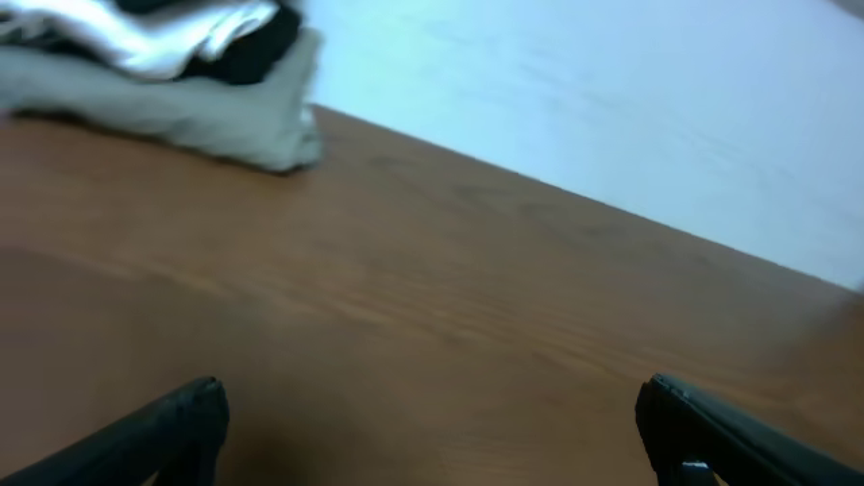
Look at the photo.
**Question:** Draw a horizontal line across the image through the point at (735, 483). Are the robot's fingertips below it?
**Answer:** No

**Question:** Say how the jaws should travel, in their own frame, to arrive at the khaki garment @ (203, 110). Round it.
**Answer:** Left by 0.20 metres, then up by 0.01 metres, then forward by 0.32 metres

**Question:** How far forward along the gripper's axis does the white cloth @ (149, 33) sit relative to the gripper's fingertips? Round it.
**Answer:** 0.30 metres

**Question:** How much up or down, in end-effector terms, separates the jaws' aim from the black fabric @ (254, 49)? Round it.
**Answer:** Up by 0.06 metres

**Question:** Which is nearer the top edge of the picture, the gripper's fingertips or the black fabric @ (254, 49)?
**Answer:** The black fabric @ (254, 49)

